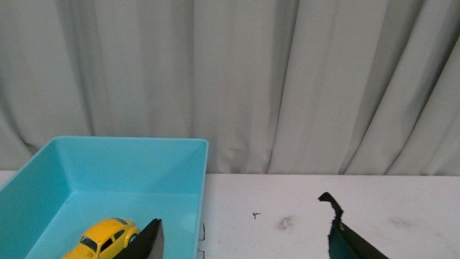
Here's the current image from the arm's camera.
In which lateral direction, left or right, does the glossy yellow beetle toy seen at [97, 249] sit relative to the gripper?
Left.
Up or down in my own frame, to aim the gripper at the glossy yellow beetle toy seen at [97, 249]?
Down.
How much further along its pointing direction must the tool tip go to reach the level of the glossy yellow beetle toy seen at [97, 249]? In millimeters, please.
188 mm.
